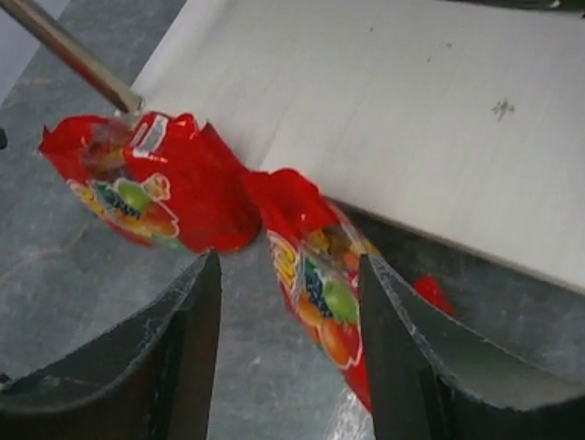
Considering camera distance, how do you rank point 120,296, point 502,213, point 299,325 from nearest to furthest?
point 502,213, point 299,325, point 120,296

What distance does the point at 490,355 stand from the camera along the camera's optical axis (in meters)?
0.085

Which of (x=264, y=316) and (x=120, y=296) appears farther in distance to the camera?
(x=120, y=296)

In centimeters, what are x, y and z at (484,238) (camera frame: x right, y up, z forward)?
(12.9, -1.3, 39.9)

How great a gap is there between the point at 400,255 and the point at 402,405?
0.406 metres

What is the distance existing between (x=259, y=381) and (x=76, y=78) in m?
0.487

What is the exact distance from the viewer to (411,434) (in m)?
0.081

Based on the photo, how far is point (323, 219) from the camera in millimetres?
391

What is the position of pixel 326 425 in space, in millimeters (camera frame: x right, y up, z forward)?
(26, -156, 460)

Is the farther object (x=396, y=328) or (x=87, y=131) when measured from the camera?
(x=87, y=131)

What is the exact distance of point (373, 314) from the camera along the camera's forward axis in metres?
0.117

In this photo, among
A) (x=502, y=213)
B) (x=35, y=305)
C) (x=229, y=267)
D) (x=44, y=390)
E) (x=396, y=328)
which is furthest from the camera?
(x=35, y=305)

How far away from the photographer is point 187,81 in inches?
22.84

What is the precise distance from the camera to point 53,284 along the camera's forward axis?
0.634 metres

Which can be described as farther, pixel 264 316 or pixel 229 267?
pixel 229 267

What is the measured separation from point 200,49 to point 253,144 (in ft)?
0.477

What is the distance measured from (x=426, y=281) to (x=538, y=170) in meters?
0.126

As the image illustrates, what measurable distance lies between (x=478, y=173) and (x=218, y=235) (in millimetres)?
231

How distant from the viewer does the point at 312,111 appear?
0.502 m

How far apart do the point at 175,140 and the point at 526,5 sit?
0.318 metres

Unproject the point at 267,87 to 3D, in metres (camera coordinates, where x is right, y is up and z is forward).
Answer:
(-0.023, 0.121, 0.534)

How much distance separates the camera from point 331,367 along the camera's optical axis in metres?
0.476

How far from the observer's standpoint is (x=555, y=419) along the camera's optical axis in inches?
1.70
